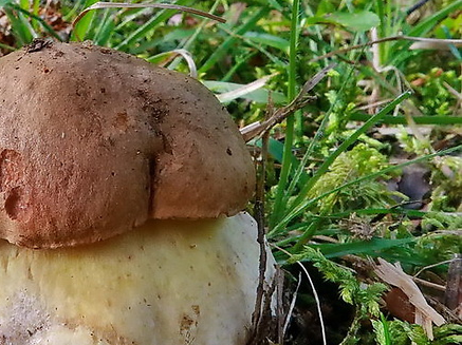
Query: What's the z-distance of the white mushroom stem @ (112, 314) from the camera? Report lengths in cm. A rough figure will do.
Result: It's 22cm away.
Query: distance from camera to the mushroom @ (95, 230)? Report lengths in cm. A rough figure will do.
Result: About 22cm.
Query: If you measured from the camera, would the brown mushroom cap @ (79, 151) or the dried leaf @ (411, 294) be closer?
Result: The brown mushroom cap, I think.
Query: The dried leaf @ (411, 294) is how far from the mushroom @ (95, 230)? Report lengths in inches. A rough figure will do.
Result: Estimated: 4in.
